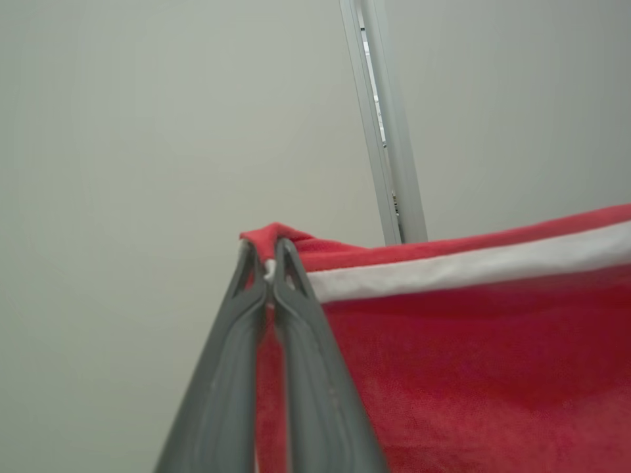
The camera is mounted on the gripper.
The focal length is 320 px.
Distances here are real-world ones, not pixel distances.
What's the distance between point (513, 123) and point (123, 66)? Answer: 0.687 m
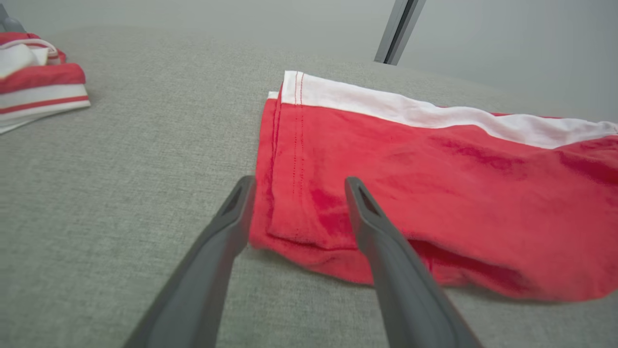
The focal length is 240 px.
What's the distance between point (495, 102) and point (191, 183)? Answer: 0.360 m
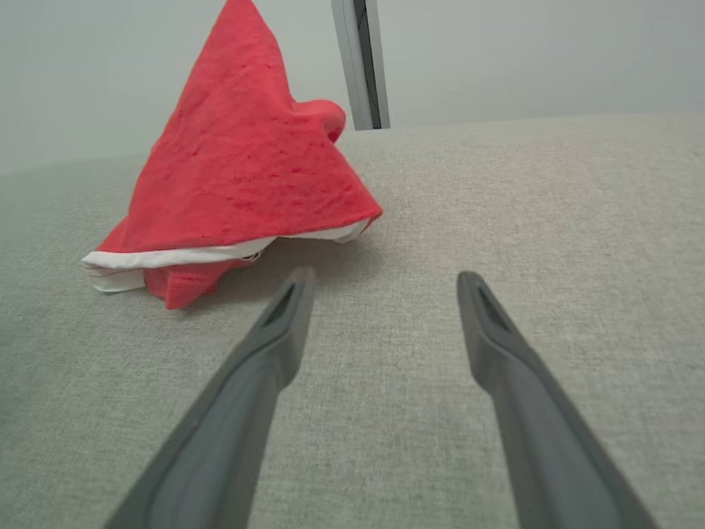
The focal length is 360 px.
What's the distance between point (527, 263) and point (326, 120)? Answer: 0.127 m
